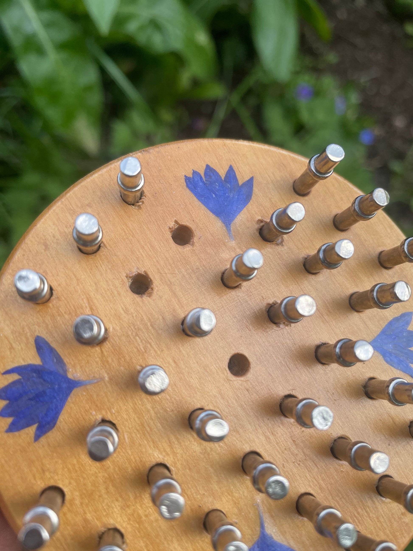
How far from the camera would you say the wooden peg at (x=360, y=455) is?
Maybe 17.2 centimetres.
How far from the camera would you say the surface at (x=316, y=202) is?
Maybe 19.8 centimetres.
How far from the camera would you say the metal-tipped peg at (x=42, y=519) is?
Maybe 15.2 centimetres.
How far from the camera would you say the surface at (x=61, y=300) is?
Maybe 17.3 centimetres.
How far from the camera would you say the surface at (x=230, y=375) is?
Maybe 18.2 centimetres.
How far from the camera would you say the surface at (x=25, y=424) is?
Maybe 16.9 centimetres.
